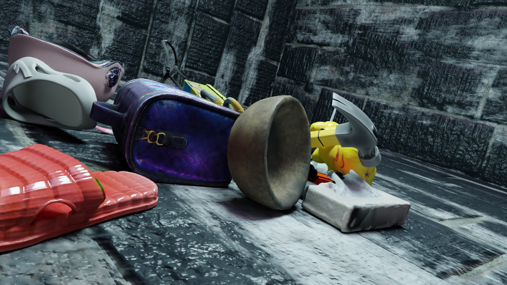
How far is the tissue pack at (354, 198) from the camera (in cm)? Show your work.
Opposite edges: (312, 184), (389, 227)
True size ≈ 14.3 cm
Apparent size = √((389 - 312)² + (227 - 184)²) = 88 px
Focal length ≈ 360 px
Depth = focal length · true size / apparent size = 360 · 14.3 / 88 = 58.5 cm
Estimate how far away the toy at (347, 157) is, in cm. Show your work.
Opposite edges: (316, 122), (371, 185)
True size ≈ 17.8 cm
Apparent size = √((371 - 316)² + (185 - 122)²) = 84 px
Depth = focal length · true size / apparent size = 360 · 17.8 / 84 = 76.3 cm
